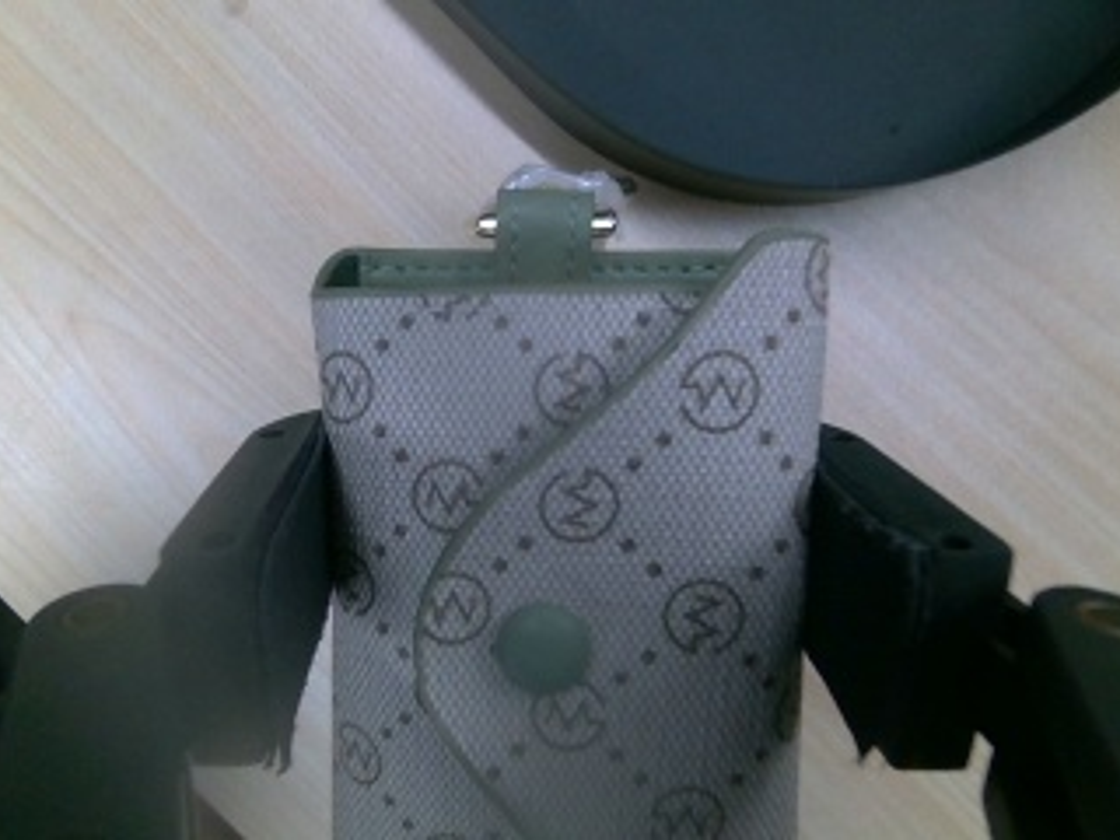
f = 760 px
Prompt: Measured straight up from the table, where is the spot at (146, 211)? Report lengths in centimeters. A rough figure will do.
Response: Approximately 0 cm

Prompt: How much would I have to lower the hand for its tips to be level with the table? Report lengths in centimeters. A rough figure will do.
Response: Approximately 6 cm

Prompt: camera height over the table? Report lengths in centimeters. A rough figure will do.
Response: Approximately 17 cm

